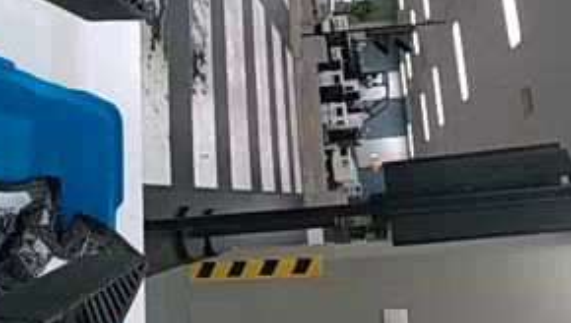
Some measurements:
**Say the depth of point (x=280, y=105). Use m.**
5.542

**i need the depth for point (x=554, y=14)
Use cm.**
336.0

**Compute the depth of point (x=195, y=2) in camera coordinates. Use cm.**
299.9

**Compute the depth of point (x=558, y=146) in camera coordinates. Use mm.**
1634

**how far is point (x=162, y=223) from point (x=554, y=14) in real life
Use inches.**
136.5

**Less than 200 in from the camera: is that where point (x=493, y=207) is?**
Yes

